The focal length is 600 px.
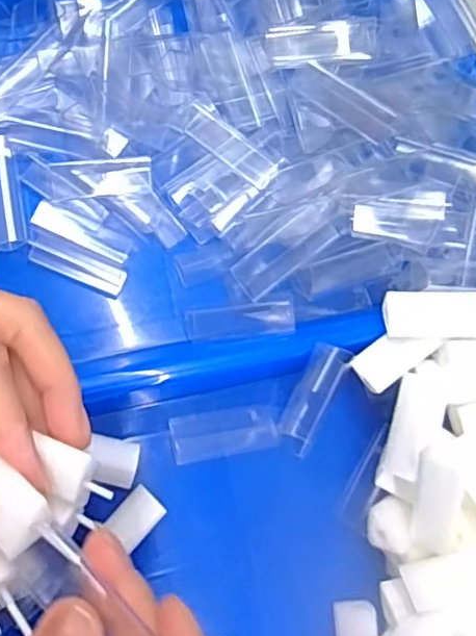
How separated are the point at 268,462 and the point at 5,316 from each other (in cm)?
15.9

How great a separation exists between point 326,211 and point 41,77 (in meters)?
0.176

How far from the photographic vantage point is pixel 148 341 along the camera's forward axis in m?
0.324

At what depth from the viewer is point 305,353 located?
0.309m

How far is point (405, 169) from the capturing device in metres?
0.327

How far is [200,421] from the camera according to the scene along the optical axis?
0.320 metres

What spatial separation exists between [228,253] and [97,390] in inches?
3.86

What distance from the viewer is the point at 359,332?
31.8 cm

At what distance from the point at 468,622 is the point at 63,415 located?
0.185 meters

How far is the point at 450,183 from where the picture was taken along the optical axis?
327 millimetres

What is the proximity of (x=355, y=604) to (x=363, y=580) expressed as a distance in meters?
0.012

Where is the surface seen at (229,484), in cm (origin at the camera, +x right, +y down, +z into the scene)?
(-0.6, 7.9, 31.9)

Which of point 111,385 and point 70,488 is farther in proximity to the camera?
point 111,385

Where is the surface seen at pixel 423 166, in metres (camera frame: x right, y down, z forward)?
(0.099, -0.084, 0.328)

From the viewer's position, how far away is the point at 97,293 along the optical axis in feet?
1.052

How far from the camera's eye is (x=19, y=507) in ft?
0.660

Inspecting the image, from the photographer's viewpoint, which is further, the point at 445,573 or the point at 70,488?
the point at 445,573

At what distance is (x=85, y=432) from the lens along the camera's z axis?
0.231 metres

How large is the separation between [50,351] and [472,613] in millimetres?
201

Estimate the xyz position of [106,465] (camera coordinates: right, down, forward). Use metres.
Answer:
(-0.064, 0.067, 0.297)
